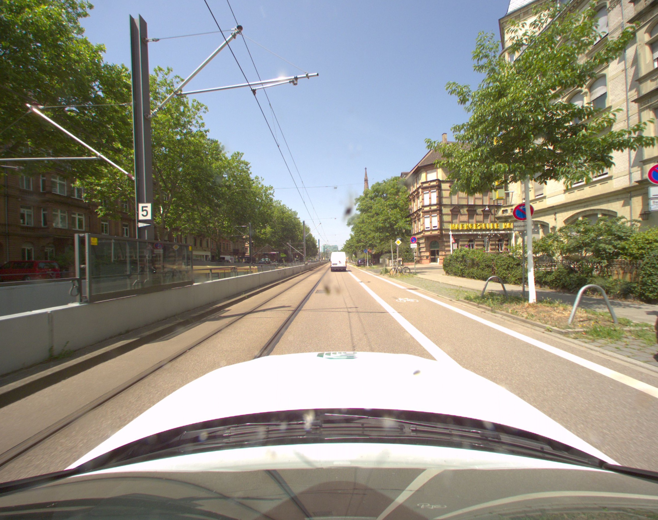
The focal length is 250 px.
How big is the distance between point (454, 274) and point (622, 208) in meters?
8.67

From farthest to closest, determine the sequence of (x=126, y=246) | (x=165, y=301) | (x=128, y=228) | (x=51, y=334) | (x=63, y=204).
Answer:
1. (x=128, y=228)
2. (x=126, y=246)
3. (x=63, y=204)
4. (x=165, y=301)
5. (x=51, y=334)

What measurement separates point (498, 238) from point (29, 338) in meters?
47.7

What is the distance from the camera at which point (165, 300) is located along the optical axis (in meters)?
6.16

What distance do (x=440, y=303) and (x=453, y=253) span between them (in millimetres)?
11448

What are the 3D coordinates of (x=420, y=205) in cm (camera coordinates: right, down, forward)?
(1444, -872, 4108)

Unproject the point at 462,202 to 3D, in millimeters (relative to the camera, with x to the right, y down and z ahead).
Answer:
(20127, -8661, 38357)

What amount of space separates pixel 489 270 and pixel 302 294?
10.4 metres

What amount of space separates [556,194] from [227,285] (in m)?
20.2

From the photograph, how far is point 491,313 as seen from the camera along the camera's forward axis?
6.67 m

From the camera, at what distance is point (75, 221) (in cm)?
3041

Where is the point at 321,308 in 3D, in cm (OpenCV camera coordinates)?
(-39, 156, 781)

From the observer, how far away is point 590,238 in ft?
27.3

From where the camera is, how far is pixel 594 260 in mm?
8123

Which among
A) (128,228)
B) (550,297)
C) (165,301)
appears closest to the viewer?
(165,301)

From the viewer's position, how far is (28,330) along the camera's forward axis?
338 cm

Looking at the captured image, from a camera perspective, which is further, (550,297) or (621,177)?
(621,177)

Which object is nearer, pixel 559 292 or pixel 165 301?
pixel 165 301

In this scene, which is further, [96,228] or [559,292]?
[96,228]

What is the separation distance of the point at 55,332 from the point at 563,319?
9.41 meters

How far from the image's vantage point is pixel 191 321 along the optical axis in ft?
20.6

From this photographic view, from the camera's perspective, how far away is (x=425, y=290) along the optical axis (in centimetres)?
1164

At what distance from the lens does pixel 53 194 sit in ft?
89.1
